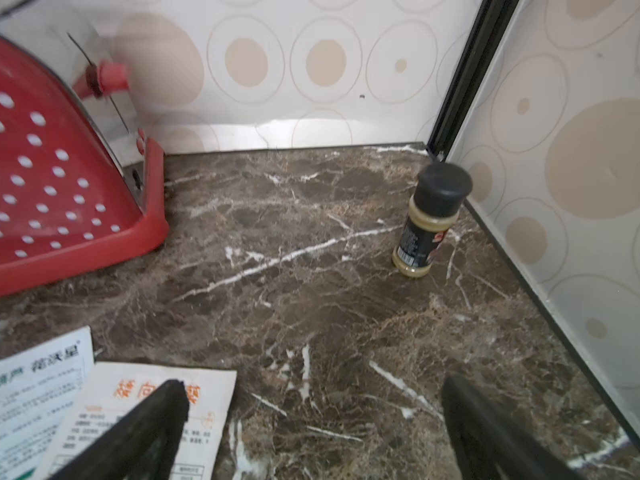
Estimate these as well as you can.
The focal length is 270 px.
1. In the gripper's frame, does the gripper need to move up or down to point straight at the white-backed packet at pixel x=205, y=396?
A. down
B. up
A. down
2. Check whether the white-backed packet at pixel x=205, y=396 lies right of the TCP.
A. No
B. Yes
A. No
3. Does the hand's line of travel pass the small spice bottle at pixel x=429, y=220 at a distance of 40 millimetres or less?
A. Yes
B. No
B. No
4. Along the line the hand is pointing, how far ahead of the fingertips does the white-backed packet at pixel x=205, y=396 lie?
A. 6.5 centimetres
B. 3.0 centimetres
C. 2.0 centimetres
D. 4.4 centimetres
A. 6.5 centimetres
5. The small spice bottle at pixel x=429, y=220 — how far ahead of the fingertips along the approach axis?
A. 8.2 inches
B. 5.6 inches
B. 5.6 inches
